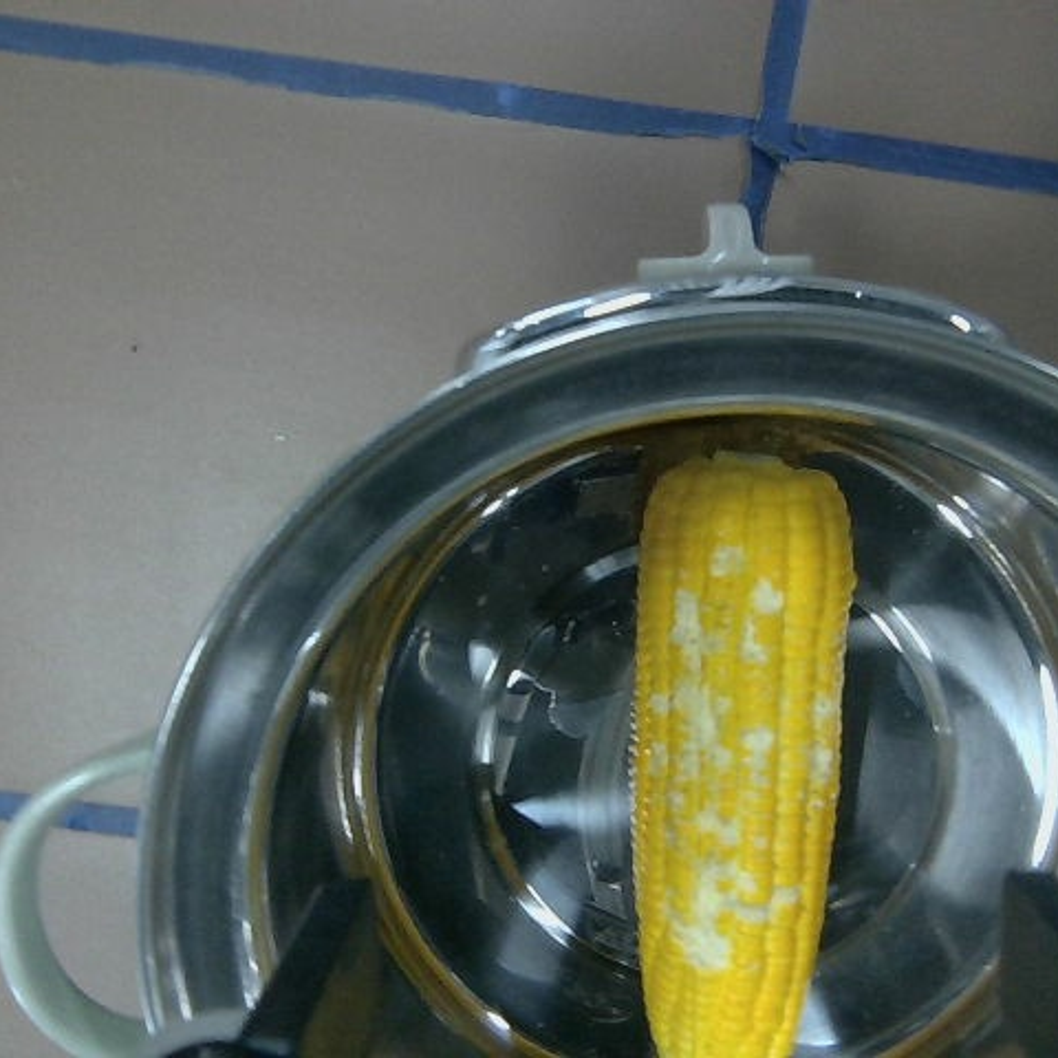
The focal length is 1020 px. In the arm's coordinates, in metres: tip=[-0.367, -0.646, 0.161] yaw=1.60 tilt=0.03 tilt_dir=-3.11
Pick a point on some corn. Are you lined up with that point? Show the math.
Corn: pixel (743, 545)
Spot straight below the gripper: (657, 750)
Error right in the picture ≈ 0.018 m
Error up in the picture ≈ 0.049 m
Picture right, in the arm's axes = (cos(yaw), sin(yaw)) = (cos(1.60), sin(1.60)) = (-0.029, 1.000)
Picture up, in the arm's axes = (-sin(yaw), cos(yaw)) = (-1.000, -0.029)
Move = error right × picture right + error up × picture up = 0.018 × (-0.029, 1.000) + 0.049 × (-1.000, -0.029) = (-0.050, 0.017) m
New position = tip + move = (-0.367, -0.646) + (-0.050, 0.017) = (-0.417, -0.629) m
Length of the move = √((-0.050)² + 0.017²) = 0.053 m
Lined up (within 0.02 m)? 0.053 ≥ 0.02, so no
